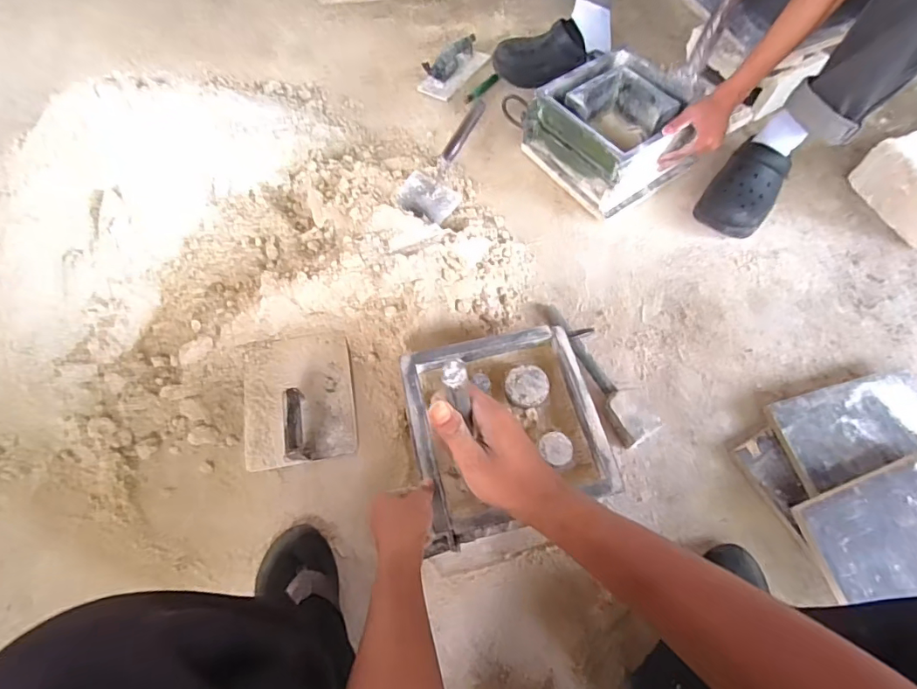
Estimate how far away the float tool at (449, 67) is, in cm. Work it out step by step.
Edge pixels: (418, 91), (475, 36)
Real span across the line of sight ≈ 18.2 cm
Span in the image = √((475 − 418)² + (91 − 36)²) = 79 px
Focal length ≈ 490 px
Distance from the camera = focal length × real span ÷ span in the image = 490 × 18.2 ÷ 79 = 112.9 cm
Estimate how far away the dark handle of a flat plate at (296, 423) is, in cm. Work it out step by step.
Edge pixels: (293, 387), (298, 459)
Real span across the line of sight ≈ 10.8 cm
Span in the image = √((298 − 293)² + (459 − 387)²) = 72 px
Distance from the camera = focal length × real span ÷ span in the image = 490 × 10.8 ÷ 72 = 73.5 cm
